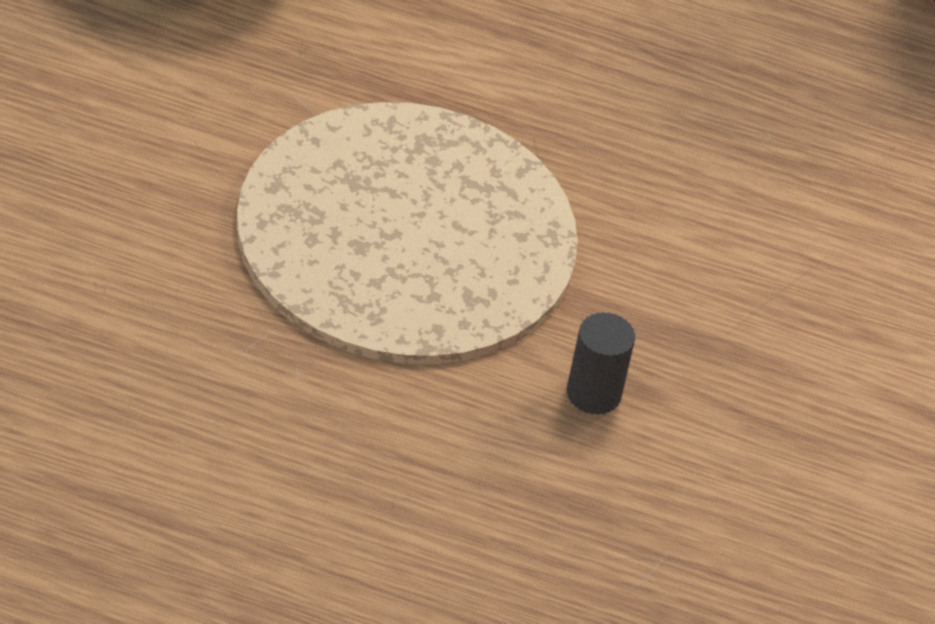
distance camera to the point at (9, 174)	127 centimetres
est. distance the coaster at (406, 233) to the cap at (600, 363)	9 centimetres
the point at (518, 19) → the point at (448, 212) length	9 centimetres
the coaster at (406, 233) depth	126 centimetres
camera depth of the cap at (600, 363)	121 centimetres
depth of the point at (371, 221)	127 centimetres
